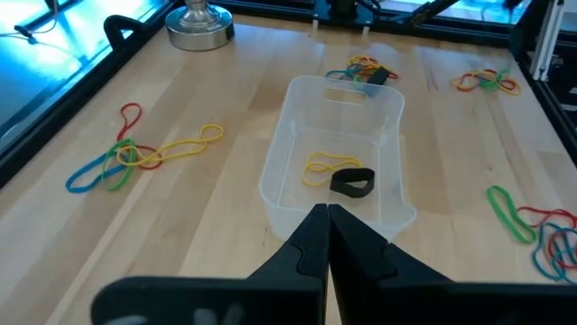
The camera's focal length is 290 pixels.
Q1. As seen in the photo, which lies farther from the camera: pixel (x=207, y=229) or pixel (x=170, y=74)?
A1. pixel (x=170, y=74)

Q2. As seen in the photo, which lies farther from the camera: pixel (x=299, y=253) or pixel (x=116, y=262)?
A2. pixel (x=116, y=262)

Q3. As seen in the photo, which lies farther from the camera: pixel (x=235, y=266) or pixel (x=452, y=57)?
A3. pixel (x=452, y=57)

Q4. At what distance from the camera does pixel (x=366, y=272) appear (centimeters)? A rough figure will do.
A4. 6

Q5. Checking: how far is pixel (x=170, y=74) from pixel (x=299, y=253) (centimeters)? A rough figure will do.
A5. 51

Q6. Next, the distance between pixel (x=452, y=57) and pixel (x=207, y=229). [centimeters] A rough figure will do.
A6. 56

